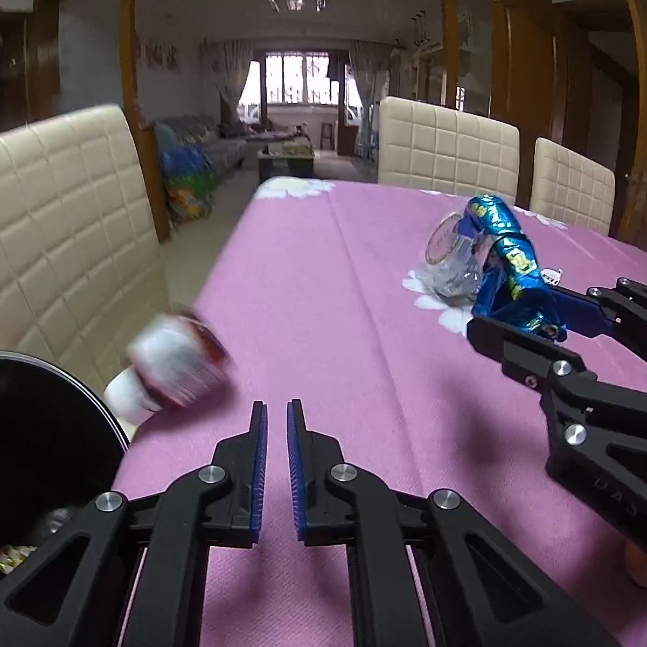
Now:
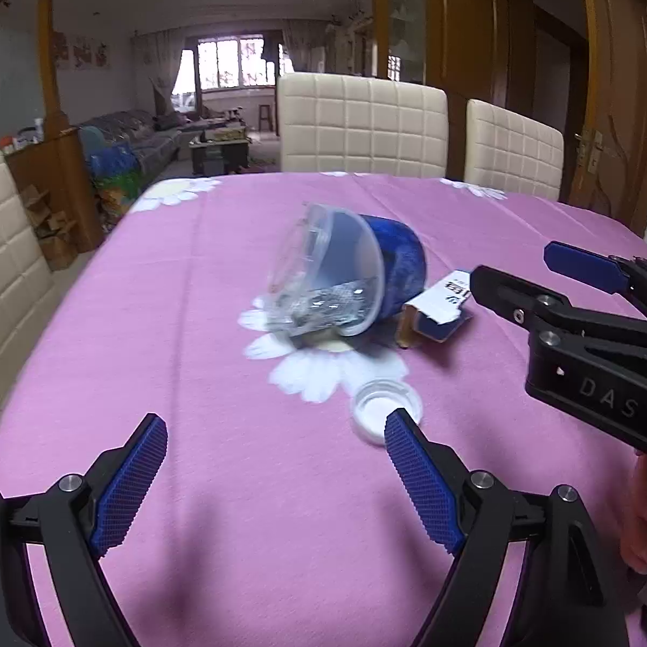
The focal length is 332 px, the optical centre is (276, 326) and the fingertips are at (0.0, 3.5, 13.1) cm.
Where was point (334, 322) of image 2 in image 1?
[476, 290]
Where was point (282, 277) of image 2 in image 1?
[440, 254]
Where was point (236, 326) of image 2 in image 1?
[402, 287]
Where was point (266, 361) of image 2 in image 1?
[433, 311]
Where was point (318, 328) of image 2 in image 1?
[465, 293]
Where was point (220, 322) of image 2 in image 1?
[387, 284]
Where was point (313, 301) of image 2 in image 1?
[464, 272]
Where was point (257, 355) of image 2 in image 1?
[425, 306]
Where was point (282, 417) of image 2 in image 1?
[455, 346]
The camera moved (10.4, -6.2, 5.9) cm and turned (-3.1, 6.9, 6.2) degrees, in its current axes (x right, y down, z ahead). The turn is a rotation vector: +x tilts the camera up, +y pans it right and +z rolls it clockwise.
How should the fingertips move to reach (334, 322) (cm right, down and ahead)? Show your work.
Match in image 1: (476, 290)
Lens distortion: too large to triangulate
Depth ≈ 21.8 cm
Right of the camera = (x − centre x) × depth / focal length = (334 − 276) × 21.8 / 332 = 3.8 cm
Down from the camera = (y − centre y) × depth / focal length = (322 − 326) × 21.8 / 332 = -0.3 cm
Offset = (right, down, depth) − fingertips = (3.8, -0.3, 21.8) − (0.0, 3.5, 13.1) = (3.8, -3.8, 8.7) cm
Between the fingers? no
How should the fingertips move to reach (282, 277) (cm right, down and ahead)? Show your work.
Match in image 1: (440, 254)
Lens distortion: too large to triangulate
Depth ≈ 21.8 cm
Right of the camera = (x − centre x) × depth / focal length = (282 − 276) × 21.8 / 332 = 0.4 cm
Down from the camera = (y − centre y) × depth / focal length = (277 − 326) × 21.8 / 332 = -3.2 cm
Offset = (right, down, depth) − fingertips = (0.4, -3.2, 21.8) − (0.0, 3.5, 13.1) = (0.4, -6.7, 8.7) cm
Between the fingers? no
